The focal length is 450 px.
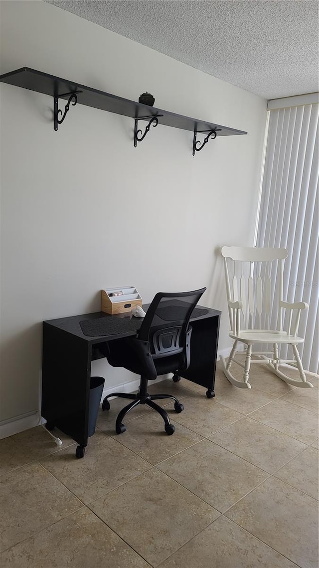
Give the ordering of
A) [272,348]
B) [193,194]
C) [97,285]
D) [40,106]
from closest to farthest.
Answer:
[40,106] < [97,285] < [193,194] < [272,348]

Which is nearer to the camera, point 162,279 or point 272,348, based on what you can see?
point 162,279

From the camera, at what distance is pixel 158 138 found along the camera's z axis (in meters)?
3.17

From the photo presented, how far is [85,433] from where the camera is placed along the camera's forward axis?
8.07 feet

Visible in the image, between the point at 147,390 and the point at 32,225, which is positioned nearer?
the point at 32,225

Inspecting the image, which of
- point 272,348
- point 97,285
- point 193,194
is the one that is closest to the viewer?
point 97,285

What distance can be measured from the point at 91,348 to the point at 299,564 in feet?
4.47

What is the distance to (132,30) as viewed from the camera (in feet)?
8.85

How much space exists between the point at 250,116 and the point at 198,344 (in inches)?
81.1

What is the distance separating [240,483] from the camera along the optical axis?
7.66 feet

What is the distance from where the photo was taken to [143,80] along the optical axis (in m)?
2.98

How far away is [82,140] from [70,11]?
2.23 feet

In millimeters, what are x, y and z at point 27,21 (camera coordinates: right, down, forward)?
(-688, -1361, 2318)

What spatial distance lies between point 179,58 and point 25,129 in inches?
53.1

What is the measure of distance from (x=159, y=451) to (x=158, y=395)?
1.73ft

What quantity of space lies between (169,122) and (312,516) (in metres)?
2.49

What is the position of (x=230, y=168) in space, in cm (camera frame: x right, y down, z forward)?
(61, -99, 384)

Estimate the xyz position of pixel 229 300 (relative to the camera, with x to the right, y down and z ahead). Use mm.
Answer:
(571, 133, 3662)

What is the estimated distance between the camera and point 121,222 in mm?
3039

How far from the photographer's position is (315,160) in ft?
12.5

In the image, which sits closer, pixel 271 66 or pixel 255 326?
pixel 271 66

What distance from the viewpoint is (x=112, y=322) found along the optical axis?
2748 mm

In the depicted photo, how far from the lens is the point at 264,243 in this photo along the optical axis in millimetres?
4234
